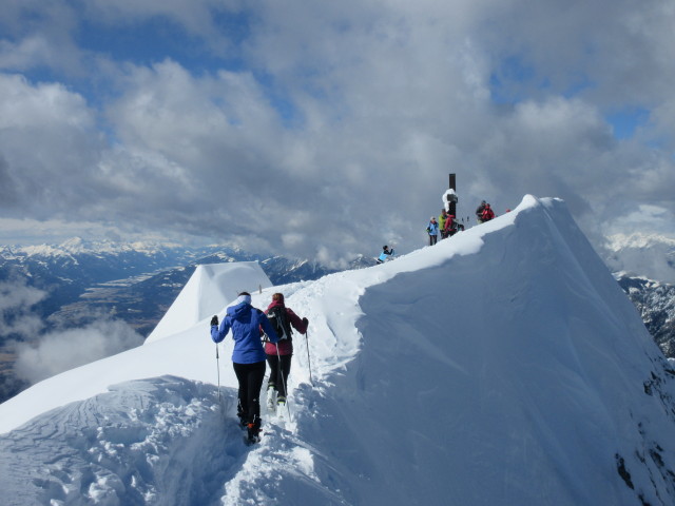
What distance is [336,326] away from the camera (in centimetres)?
1102

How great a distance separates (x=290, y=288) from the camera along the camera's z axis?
2184cm

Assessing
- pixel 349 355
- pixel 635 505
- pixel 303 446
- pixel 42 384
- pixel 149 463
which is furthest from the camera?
pixel 42 384

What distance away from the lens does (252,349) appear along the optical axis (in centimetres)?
696

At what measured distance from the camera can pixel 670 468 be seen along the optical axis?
1574 cm

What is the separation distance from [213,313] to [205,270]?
740cm

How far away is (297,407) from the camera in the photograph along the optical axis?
7.89 metres

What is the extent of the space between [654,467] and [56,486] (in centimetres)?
1983

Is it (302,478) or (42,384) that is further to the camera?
(42,384)

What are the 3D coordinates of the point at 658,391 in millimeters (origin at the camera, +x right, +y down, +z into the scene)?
(16701, 7213, 19094)

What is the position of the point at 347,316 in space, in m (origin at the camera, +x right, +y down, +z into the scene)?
(0.31, 1.97, 11.32)

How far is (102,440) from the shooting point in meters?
5.47

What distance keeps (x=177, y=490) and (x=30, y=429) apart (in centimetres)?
232

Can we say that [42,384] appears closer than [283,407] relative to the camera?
No

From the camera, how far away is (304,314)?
12680 millimetres

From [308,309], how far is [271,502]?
23.9 feet

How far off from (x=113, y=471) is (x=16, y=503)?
121 cm

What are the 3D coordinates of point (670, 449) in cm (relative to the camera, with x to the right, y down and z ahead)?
(1477, 873, 1630)

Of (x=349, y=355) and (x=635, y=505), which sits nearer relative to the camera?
(x=349, y=355)

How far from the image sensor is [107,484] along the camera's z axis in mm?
4738

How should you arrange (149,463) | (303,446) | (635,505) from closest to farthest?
(149,463) → (303,446) → (635,505)

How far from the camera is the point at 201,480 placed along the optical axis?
588 centimetres

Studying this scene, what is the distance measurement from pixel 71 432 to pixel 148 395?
5.34ft
